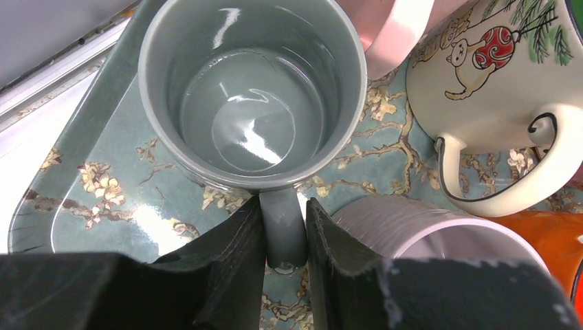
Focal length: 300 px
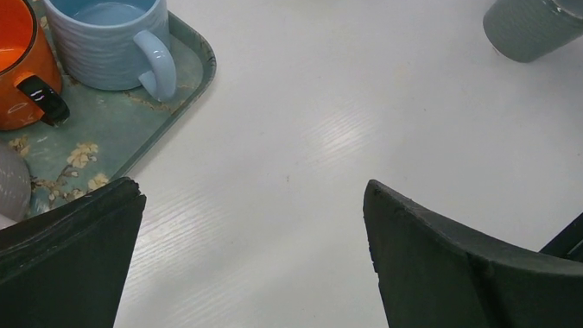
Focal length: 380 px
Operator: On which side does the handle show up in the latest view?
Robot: left
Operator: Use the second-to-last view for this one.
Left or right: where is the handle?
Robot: right
